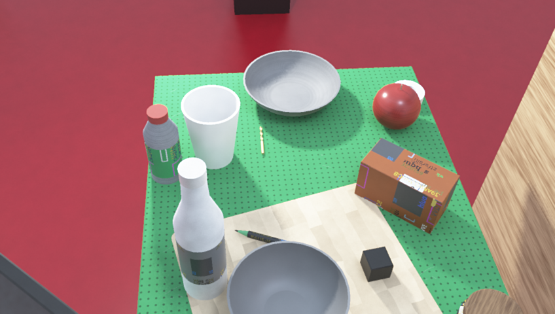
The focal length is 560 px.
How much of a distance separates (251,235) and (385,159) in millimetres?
227

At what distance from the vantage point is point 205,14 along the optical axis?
101.22 inches

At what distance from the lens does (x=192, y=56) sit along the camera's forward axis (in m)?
2.353

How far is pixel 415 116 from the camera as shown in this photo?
3.101 feet

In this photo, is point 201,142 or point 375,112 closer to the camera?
point 201,142

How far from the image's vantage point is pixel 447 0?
2.717m

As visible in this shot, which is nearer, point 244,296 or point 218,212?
point 218,212

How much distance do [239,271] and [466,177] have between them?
1.399 m

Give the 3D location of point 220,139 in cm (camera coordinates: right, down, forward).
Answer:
(-8.7, -2.6, 84.8)

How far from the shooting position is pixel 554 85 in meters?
1.099

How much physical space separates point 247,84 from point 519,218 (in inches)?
27.78

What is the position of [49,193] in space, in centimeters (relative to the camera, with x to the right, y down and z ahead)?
(-74.8, 11.9, 182.9)

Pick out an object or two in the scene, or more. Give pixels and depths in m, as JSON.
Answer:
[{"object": "cube", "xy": [376, 263], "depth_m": 0.752}, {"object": "box", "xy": [406, 184], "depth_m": 0.795}, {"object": "bottle", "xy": [199, 234], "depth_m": 0.639}]

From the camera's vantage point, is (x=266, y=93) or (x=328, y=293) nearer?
(x=328, y=293)

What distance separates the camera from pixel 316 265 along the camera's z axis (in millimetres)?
750

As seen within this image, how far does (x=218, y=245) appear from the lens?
0.672 metres

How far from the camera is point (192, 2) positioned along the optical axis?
103.75 inches

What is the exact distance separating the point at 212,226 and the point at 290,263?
0.163m
